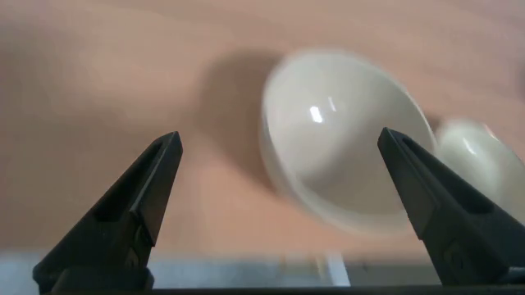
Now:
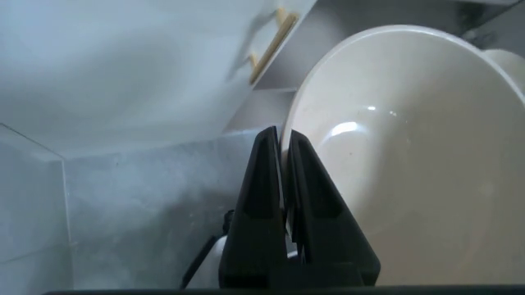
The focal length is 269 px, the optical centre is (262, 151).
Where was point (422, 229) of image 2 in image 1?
out of view
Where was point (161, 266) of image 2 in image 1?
out of view
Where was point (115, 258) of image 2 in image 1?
out of view
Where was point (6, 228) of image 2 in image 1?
out of view
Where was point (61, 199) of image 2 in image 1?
out of view
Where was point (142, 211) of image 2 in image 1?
out of view
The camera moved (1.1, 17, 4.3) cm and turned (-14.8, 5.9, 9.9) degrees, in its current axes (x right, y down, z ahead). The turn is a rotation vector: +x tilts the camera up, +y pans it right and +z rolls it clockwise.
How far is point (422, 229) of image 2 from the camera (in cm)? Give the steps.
Same point in image 1: out of view, so can't triangulate
Estimated depth ~ 16.7 cm
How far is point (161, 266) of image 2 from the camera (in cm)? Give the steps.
Same point in image 1: out of view, so can't triangulate
Estimated depth ~ 79.4 cm
